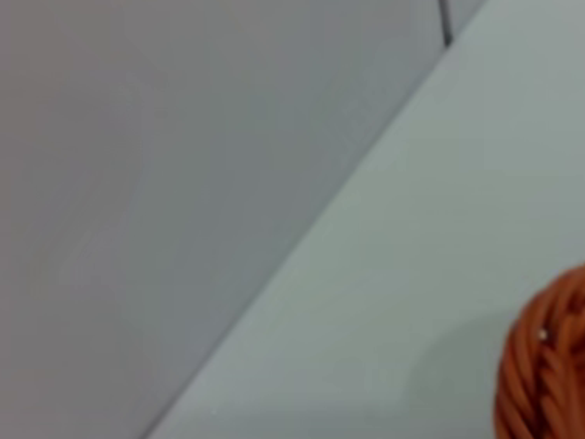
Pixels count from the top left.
greater camera distance (the surface at (553, 77), the surface at (313, 361)) = The surface at (553, 77).
